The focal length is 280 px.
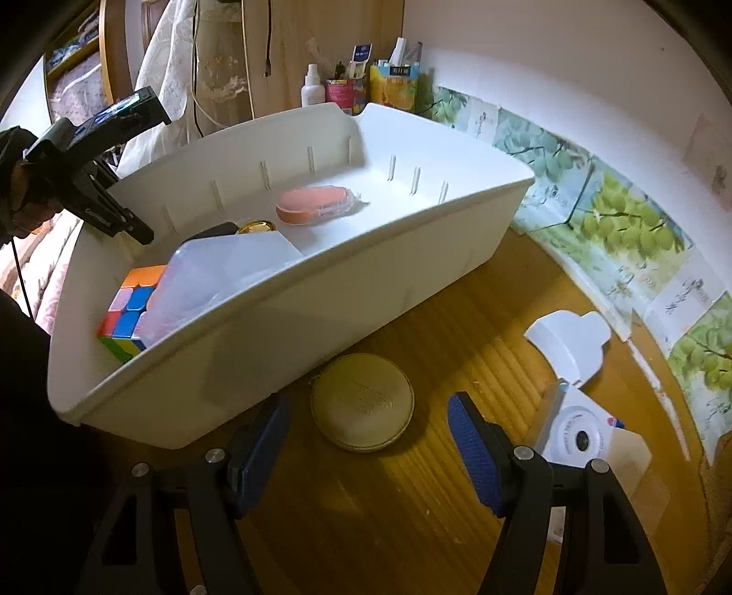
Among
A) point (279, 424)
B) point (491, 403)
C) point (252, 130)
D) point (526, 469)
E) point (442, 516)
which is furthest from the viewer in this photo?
point (252, 130)

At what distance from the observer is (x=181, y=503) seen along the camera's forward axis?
57 mm

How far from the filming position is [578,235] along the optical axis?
0.275 meters

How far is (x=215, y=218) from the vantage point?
25.9 centimetres

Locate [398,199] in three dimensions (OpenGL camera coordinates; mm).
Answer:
(29, 129, -276)

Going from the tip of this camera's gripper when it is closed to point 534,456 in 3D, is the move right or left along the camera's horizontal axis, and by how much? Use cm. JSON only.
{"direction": "right", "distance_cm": 4.9}

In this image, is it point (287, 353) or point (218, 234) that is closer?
point (287, 353)

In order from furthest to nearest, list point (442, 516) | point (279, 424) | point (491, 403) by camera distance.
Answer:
point (491, 403), point (442, 516), point (279, 424)

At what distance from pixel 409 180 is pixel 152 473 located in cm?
31.7

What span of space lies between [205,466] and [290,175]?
0.322 m

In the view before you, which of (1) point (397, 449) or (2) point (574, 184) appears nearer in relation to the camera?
(1) point (397, 449)

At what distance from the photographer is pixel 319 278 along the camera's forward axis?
0.104 meters

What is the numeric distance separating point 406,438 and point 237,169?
0.301 meters

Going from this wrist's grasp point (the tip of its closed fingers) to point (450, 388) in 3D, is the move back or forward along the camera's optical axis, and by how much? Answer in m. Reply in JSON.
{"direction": "forward", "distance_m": 0.034}

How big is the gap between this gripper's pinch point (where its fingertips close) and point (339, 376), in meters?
0.028

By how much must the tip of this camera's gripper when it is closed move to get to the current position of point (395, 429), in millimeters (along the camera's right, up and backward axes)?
(11, -16, -4)

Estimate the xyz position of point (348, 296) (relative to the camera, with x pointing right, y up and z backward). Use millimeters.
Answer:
(-10, 12, -128)

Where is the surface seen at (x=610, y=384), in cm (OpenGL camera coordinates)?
(19.3, -4.9, -16.3)

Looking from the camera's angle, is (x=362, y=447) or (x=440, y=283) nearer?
(x=362, y=447)

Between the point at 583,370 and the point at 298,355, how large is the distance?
0.177m

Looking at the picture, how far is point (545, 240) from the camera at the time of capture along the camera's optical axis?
0.846 ft

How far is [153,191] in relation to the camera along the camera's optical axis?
20.2 centimetres

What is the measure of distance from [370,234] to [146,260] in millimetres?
271

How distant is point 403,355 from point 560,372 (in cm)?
11.0

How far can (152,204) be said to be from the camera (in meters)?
0.210

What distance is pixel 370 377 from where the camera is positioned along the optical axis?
0.149 metres

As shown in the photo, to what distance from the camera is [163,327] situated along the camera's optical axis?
4.30 inches
